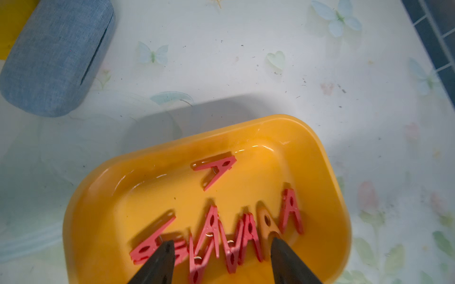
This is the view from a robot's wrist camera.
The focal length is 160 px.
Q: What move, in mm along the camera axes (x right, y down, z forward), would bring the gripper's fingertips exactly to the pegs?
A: (-13, 29, 99)
